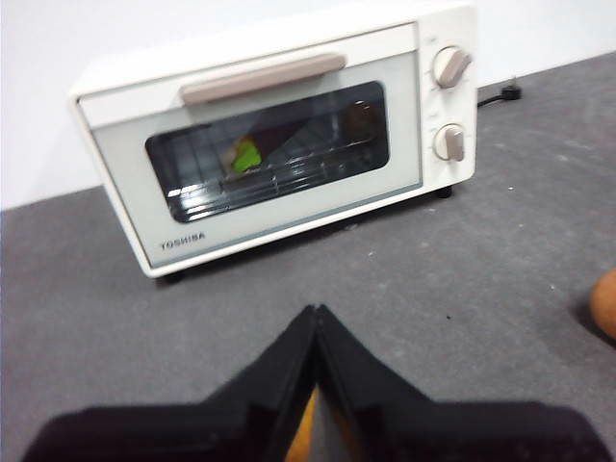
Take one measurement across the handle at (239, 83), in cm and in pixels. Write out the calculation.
Physical size ≈ 13.3 cm
Edge pixels: (182, 97), (346, 59)
Size in the image = √((346 - 182)² + (97 - 59)²) = 168 px
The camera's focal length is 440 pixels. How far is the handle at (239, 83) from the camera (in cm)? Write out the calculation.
Distance from the camera = focal length · physical size / size in the image = 440 · 13.3 / 168 = 34.8 cm
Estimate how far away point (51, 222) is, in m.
0.626
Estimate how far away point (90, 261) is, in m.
0.517
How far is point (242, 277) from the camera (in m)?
0.441
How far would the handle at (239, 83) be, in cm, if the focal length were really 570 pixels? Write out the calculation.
Distance from the camera = focal length · physical size / size in the image = 570 · 13.3 / 168 = 45.1 cm
